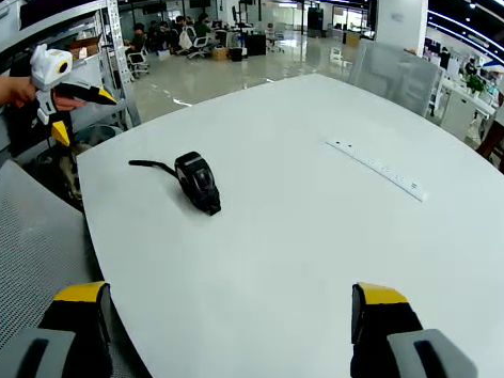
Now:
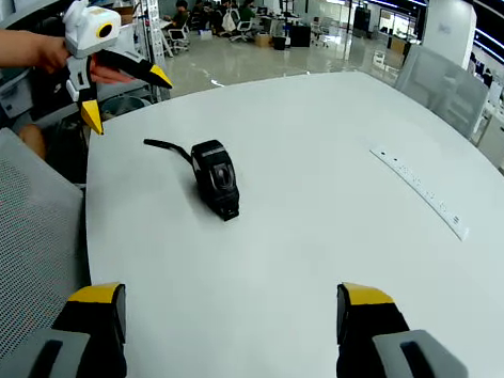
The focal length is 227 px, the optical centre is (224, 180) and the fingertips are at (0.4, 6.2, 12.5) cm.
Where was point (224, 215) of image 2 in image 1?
[209, 211]
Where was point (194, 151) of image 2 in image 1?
[178, 162]
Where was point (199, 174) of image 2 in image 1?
[184, 181]
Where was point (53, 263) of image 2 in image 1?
[69, 275]
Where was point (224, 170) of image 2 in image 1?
[204, 173]
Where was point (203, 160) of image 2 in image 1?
[186, 169]
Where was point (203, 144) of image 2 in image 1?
[184, 156]
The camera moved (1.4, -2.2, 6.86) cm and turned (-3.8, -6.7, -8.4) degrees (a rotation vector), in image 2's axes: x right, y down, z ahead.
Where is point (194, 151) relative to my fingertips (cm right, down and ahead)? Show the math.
Same point in image 1: (178, 162)
Lens distortion: too large to triangulate
Depth by eye ~ 31.1 cm
Right of the camera = (x - centre x) * depth / focal length = (194 - 224) * 31.1 / 227 = -4.1 cm
Down from the camera = (y - centre y) * depth / focal length = (151 - 180) * 31.1 / 227 = -4.0 cm
From the fingertips = (right, down, depth) - fingertips = (-4.1, -4.0, 31.1) - (0.4, 6.2, 12.5) = (-4.5, -10.2, 18.6) cm
Between the fingers? no
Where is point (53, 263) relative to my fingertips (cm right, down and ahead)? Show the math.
Same point in image 1: (69, 275)
Lens distortion: too large to triangulate
Depth by eye ~ 23.4 cm
Right of the camera ~ -23.6 cm
Down from the camera ~ 11.4 cm
From the fingertips = (right, down, depth) - fingertips = (-23.6, 11.4, 23.4) - (0.4, 6.2, 12.5) = (-24.0, 5.2, 10.9) cm
Between the fingers? no
